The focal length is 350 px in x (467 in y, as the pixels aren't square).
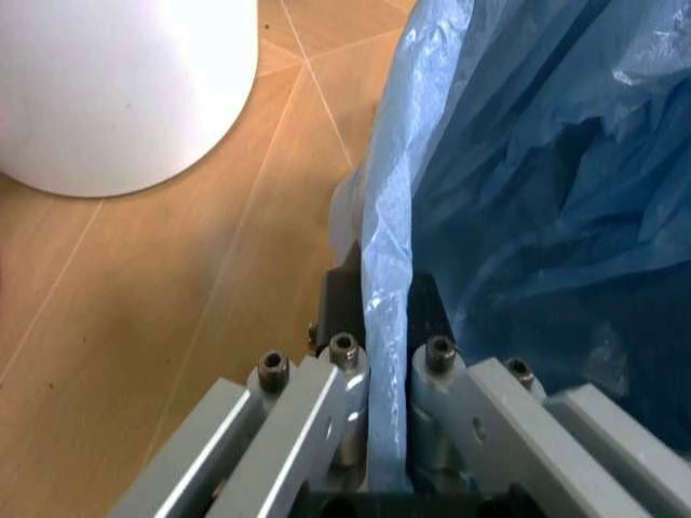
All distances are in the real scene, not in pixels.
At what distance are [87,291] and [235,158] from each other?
0.186 m

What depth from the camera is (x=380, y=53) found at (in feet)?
1.641

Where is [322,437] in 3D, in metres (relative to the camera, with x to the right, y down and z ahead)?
(-0.004, 0.030, 0.078)

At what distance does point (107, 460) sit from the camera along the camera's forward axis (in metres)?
0.310

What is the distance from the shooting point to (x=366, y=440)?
3.88 inches

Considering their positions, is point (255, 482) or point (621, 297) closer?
point (255, 482)

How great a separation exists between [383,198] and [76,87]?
0.294 m

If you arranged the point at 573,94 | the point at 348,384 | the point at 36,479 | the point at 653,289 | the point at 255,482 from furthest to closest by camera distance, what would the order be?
the point at 36,479 → the point at 653,289 → the point at 573,94 → the point at 348,384 → the point at 255,482

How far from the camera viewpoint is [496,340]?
0.251 metres

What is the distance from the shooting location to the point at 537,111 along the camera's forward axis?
6.65 inches

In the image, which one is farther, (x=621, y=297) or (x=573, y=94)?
(x=621, y=297)

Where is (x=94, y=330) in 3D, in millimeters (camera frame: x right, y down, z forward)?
(-242, 52, 339)

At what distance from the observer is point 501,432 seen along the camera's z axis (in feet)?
0.226

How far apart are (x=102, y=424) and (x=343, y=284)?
31.6 cm

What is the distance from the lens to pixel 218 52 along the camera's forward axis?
34.1cm

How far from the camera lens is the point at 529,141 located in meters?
0.179

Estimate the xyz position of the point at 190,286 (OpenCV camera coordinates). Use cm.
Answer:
(-16.0, 2.1, 36.7)

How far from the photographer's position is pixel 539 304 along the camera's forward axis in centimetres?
23.2

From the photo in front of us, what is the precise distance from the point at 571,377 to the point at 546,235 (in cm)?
7.3

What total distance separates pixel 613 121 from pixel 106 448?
41.0 cm

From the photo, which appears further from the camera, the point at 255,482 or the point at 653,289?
the point at 653,289

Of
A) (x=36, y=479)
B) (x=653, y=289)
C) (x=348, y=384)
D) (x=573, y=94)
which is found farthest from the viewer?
(x=36, y=479)

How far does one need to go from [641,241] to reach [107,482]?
41.6cm
